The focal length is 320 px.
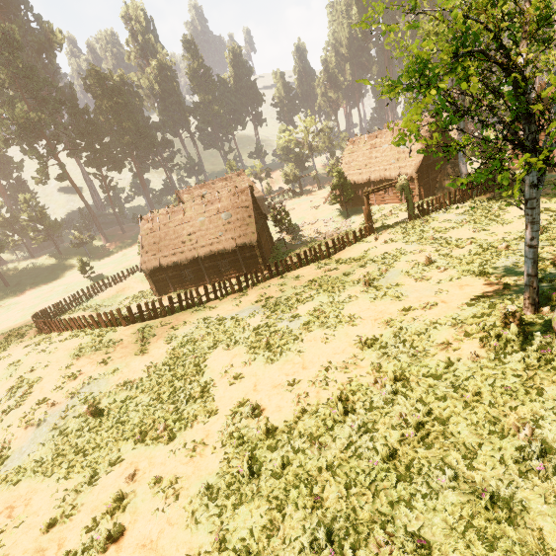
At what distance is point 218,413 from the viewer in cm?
1199

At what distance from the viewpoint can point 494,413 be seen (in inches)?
281

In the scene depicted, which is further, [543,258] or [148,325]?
[148,325]

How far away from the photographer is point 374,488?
6.60 metres

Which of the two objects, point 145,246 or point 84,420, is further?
point 145,246

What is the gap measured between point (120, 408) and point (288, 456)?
9298mm

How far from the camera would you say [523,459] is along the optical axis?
5869 millimetres

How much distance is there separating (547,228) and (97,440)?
81.2 feet

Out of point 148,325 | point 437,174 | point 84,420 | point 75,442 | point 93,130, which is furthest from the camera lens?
point 93,130

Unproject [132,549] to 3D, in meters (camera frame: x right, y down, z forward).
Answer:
(-3.66, 6.86, 7.75)

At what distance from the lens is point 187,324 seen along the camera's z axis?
64.1 ft

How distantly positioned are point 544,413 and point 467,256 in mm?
11834

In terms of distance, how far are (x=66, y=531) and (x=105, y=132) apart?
69.2 meters

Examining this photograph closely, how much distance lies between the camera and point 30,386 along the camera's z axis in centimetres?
1652

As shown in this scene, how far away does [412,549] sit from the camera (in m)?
5.12

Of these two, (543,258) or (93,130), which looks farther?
(93,130)

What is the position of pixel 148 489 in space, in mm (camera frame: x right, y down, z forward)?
(-4003, 6560, 9596)

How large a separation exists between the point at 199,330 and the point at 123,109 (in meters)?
62.8

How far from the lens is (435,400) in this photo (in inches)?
325

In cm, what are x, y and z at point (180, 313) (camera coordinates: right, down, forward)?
(-658, 244, 2137)

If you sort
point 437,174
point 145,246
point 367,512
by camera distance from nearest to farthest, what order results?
point 367,512 → point 145,246 → point 437,174

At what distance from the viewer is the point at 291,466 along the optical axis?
323 inches

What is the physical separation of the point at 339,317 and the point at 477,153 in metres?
8.58
